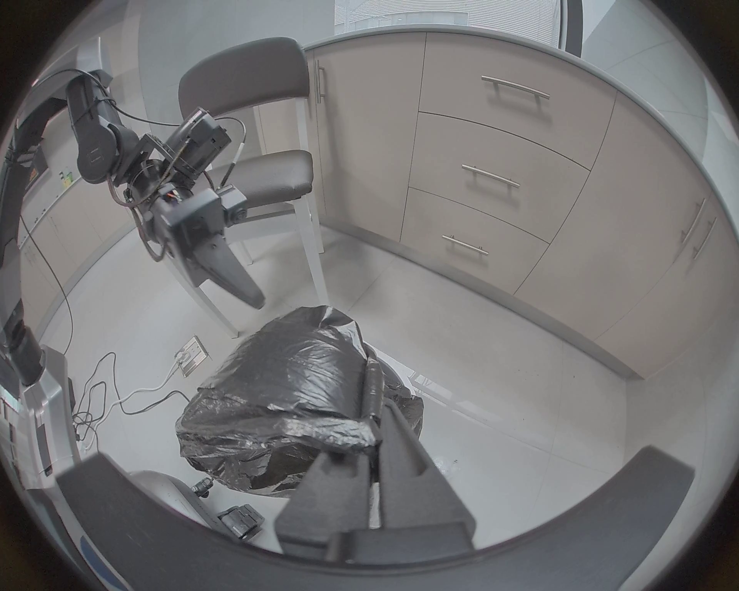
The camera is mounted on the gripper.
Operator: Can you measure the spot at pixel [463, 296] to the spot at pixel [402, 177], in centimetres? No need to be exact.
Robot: 48
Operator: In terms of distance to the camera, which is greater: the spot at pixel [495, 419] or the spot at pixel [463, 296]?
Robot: spot at pixel [463, 296]
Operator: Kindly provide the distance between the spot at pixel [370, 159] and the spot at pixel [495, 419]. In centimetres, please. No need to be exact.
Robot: 86
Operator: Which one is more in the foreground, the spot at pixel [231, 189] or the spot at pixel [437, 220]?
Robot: spot at pixel [231, 189]
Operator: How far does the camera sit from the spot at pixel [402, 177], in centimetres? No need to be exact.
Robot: 55
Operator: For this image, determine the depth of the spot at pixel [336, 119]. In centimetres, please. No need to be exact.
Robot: 50
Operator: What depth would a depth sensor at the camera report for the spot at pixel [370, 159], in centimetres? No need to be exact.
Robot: 56
